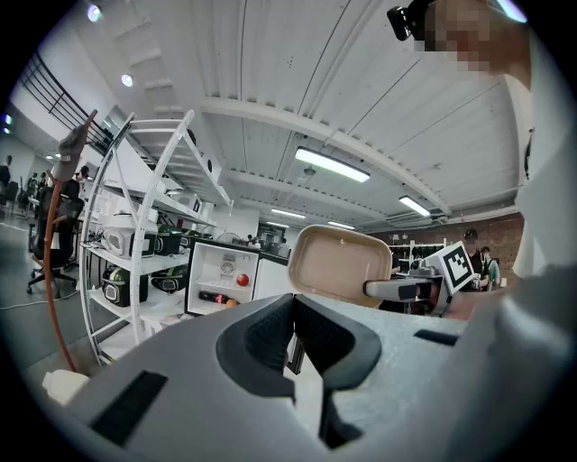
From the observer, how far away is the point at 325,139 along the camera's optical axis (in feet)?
4.944

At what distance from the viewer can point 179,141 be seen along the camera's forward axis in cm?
67.5

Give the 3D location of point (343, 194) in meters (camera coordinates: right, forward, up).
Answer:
(1.388, 3.373, 0.889)

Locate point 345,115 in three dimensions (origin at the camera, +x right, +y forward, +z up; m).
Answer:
(0.657, 1.267, 1.327)

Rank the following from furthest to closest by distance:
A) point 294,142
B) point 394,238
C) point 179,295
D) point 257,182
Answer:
point 394,238, point 257,182, point 294,142, point 179,295

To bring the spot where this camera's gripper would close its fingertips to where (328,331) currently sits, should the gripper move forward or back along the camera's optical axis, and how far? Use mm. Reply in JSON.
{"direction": "back", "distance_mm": 46}

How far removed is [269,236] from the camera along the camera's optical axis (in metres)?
4.298

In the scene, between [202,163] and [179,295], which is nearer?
[179,295]

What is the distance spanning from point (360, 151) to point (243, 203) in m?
3.558

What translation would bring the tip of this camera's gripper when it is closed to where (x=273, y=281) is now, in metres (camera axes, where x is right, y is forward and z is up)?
(-0.086, 0.514, -0.204)

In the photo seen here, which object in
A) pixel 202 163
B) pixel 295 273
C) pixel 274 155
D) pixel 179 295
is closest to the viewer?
pixel 295 273

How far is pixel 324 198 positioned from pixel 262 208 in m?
1.974

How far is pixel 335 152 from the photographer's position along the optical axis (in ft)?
6.388

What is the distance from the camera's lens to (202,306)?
708 mm

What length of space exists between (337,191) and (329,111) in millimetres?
2199

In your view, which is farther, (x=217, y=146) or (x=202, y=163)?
(x=217, y=146)

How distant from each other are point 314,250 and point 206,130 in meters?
2.310

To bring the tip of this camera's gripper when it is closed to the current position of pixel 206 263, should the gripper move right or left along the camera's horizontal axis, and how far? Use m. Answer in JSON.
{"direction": "left", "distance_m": 0.598}

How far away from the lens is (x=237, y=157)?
251.4 centimetres

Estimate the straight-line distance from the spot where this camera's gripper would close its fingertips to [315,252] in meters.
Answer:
0.122

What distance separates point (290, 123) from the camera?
4.441ft

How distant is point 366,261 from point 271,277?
514mm

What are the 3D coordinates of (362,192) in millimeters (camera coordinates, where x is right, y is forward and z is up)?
(1762, 3008, 865)

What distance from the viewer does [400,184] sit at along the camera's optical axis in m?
2.233

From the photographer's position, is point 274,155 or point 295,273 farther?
point 274,155

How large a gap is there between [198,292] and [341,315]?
1029mm

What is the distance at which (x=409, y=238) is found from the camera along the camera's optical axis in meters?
3.331
